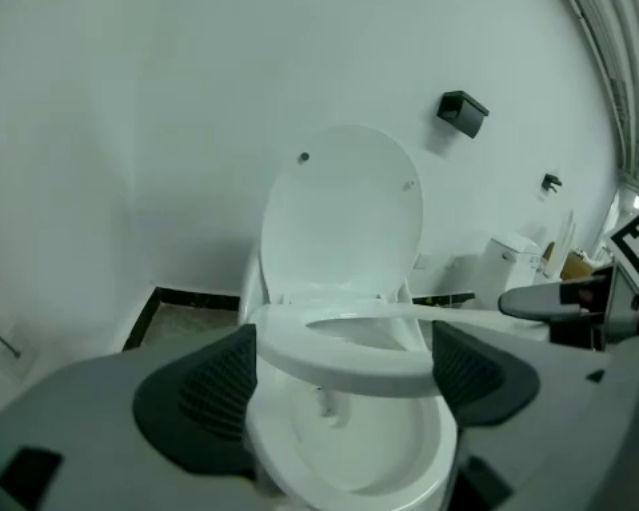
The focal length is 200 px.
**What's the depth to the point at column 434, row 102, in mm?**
The camera is 536 mm from the point at column 434, row 102.

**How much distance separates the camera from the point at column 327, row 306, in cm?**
Its depth is about 44.8 cm.

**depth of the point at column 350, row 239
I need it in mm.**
It's 433 mm away.

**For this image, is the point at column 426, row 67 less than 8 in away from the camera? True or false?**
False.

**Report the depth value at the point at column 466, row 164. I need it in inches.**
Roughly 27.3 in.

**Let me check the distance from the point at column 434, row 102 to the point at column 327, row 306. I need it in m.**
roughly 0.797 m

